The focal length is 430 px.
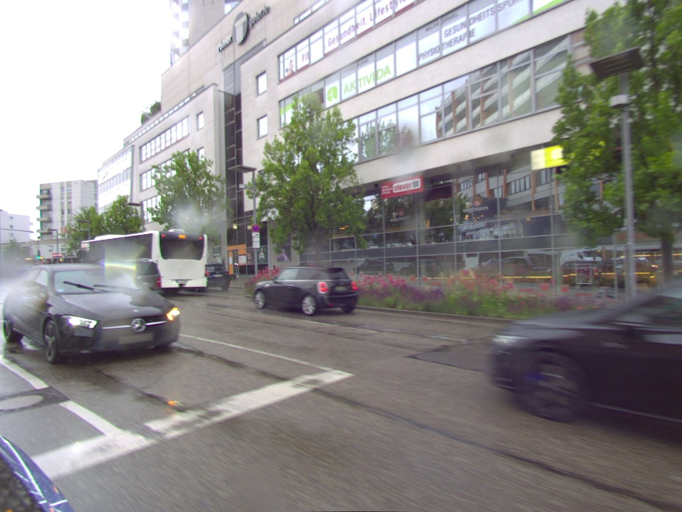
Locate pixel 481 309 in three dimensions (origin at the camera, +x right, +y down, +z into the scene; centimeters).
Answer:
(377, 139, 1124)

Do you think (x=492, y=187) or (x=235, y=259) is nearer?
(x=492, y=187)

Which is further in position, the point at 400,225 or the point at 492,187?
the point at 400,225

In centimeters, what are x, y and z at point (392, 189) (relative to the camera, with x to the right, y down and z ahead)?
(303, -380, 2482)

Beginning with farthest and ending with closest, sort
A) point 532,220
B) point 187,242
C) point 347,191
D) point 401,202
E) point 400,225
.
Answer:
point 401,202, point 400,225, point 347,191, point 532,220, point 187,242

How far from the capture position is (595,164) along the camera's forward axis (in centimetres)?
1439

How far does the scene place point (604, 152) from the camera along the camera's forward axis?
43.3 ft

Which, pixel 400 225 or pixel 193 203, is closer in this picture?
pixel 400 225

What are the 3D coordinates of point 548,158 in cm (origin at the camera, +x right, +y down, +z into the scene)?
(912, -415, 1824)

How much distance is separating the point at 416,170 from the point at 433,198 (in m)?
3.43

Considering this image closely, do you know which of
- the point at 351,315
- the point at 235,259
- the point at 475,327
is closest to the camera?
the point at 475,327

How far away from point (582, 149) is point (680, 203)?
3.25 metres

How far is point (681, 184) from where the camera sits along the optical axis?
39.4ft

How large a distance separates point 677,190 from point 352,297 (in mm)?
8667

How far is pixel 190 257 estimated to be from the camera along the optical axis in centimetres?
1937

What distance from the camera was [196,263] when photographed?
1956cm

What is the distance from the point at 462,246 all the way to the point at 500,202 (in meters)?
3.11

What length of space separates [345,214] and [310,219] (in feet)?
6.79

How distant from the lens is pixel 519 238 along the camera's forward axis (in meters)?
20.8

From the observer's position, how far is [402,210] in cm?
2635

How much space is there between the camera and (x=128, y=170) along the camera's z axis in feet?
192

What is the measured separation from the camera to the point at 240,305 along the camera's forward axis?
1470cm

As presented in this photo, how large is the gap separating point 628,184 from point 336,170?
47.7ft
